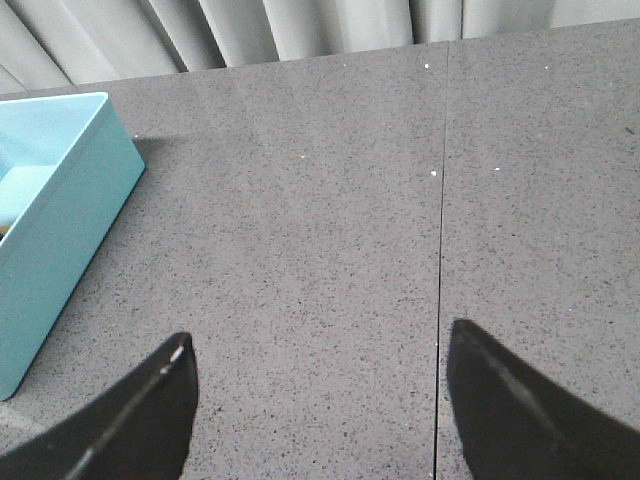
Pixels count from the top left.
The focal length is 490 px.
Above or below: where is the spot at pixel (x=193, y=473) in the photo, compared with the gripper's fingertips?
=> The spot at pixel (x=193, y=473) appears below the gripper's fingertips in the photo.
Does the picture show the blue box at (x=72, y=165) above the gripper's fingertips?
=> Yes.
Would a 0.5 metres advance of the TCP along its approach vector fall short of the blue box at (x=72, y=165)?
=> No.
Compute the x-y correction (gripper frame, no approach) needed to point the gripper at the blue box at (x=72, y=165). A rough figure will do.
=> It's 0.24 metres left and 0.04 metres down in the gripper's frame.
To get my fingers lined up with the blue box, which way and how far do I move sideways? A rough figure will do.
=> Looks like 0.24 metres left.
